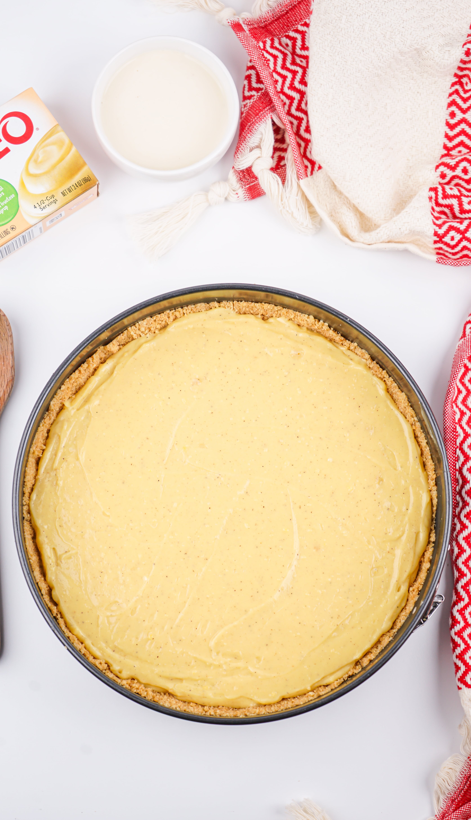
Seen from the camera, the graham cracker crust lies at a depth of 0.41m.
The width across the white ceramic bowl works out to 0.08m.
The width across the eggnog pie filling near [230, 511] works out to 0.22m.
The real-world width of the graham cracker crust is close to 0.24m.
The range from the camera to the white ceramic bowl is 0.41m.
